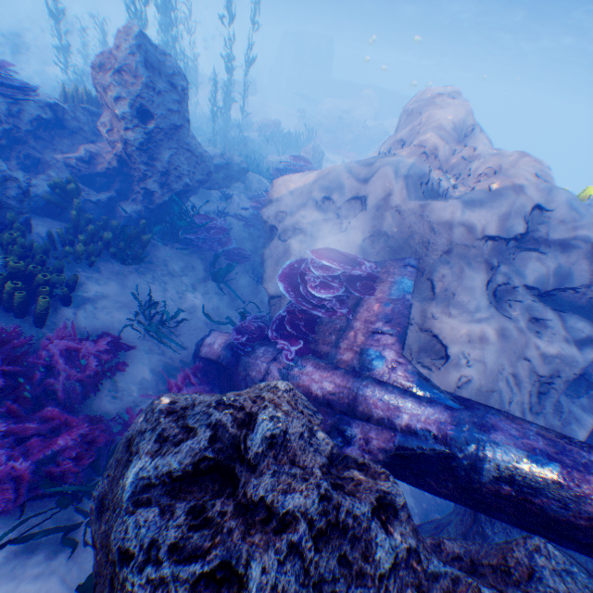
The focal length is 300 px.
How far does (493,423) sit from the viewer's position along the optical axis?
9.25 feet

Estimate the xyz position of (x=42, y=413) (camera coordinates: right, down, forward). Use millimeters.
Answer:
(-3378, 1557, 3938)

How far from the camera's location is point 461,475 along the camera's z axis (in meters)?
2.82

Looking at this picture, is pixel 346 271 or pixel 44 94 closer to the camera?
pixel 346 271

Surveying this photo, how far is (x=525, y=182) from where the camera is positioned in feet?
18.4

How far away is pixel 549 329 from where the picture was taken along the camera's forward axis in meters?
4.90

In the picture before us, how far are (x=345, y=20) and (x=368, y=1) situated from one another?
39.0 ft

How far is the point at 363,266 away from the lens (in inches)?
196

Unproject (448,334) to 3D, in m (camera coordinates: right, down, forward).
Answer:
(2.59, 0.65, 5.03)

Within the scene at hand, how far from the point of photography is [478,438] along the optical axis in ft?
9.09

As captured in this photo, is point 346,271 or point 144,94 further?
point 144,94

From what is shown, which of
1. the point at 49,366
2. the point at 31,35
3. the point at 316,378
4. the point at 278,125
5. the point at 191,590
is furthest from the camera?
the point at 31,35

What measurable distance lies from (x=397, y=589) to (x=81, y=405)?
4.80m

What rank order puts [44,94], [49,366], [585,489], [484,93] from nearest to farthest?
[585,489] < [49,366] < [44,94] < [484,93]

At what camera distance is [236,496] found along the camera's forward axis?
192cm

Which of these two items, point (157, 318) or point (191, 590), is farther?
point (157, 318)

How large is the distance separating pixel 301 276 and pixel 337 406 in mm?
2338

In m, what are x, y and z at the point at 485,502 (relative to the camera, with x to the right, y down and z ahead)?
(1.78, 1.94, 2.79)

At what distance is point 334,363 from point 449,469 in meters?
1.81

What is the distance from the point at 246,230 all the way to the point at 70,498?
8323 mm

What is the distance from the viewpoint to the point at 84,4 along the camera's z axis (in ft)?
133

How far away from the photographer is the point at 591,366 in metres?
5.50

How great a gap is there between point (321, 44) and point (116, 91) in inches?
1890
